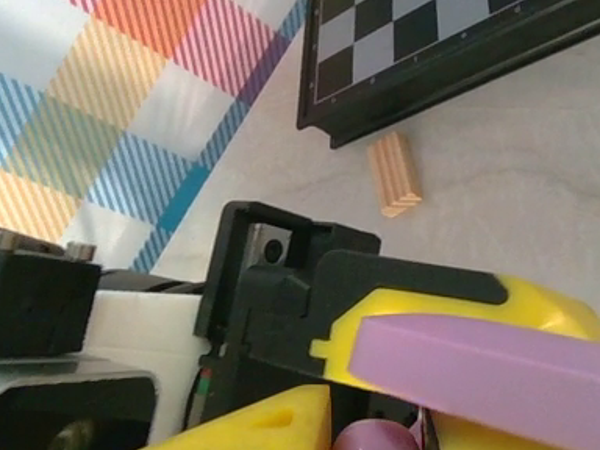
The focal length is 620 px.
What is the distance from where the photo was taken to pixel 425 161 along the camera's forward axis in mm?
438

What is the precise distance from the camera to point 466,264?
1.266 ft

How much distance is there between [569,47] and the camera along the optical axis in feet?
1.239

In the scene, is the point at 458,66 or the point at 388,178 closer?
the point at 458,66

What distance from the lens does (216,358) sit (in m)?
0.146

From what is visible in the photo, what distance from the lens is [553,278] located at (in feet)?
1.109

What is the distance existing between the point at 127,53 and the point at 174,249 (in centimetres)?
20.2

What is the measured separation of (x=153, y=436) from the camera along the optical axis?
145 mm

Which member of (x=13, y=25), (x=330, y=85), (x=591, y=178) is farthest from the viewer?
(x=13, y=25)

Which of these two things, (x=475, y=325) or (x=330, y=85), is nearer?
(x=475, y=325)

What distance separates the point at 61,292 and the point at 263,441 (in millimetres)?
52

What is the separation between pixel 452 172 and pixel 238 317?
309mm

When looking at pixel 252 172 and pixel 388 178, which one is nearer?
pixel 388 178

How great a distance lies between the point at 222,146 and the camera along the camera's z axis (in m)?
0.718

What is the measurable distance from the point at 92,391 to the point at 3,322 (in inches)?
0.68

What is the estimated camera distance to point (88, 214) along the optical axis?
0.683 m

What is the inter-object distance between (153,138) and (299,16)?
0.210 metres

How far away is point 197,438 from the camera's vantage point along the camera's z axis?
3.01 inches

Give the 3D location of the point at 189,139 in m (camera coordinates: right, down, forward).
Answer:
(-0.121, -0.096, 0.696)

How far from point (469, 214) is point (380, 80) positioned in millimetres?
121

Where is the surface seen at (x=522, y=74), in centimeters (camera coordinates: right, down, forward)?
(15.1, -10.3, 39.9)

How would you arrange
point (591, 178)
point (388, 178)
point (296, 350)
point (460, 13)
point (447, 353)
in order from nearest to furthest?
point (447, 353) < point (296, 350) < point (591, 178) < point (460, 13) < point (388, 178)

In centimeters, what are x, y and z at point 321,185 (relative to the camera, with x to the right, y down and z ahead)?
(1.8, -3.4, 51.6)
